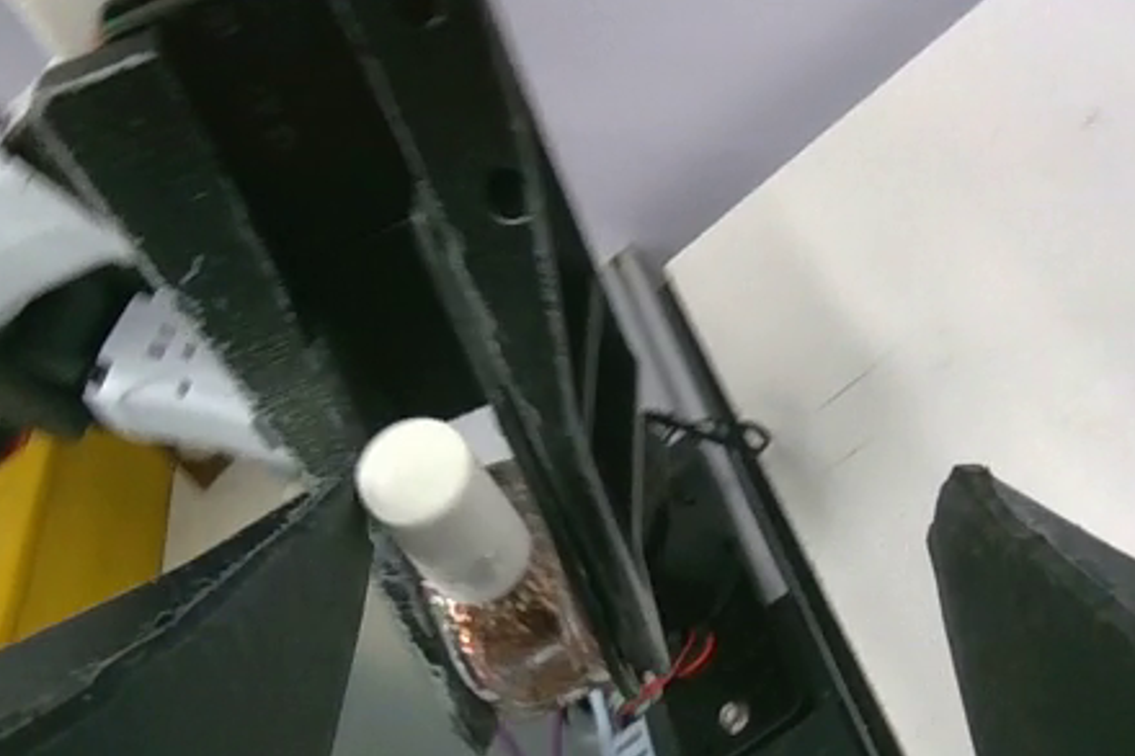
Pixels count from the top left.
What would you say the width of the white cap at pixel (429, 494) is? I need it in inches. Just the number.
0.6
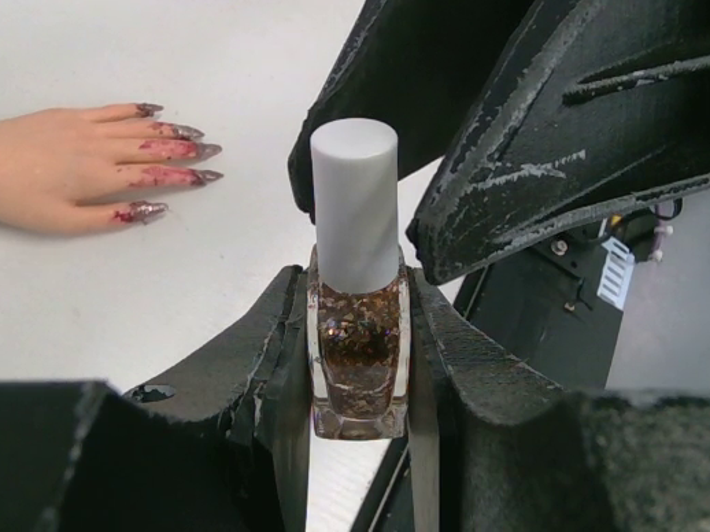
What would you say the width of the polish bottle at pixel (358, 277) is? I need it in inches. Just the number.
0.8
